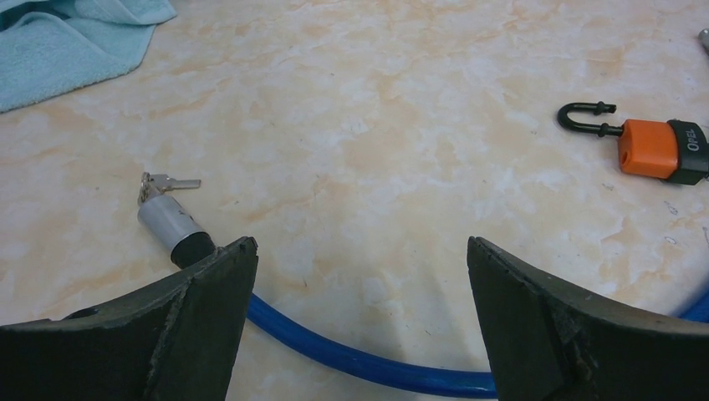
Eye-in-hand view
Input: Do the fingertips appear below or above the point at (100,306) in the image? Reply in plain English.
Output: In the image, the fingertips are above the point at (100,306).
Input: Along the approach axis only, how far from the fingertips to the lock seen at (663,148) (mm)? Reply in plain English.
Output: Close to 94 millimetres.
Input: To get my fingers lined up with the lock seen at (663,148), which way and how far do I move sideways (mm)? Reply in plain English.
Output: Estimate: 196 millimetres right.
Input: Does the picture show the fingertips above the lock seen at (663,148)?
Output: No.
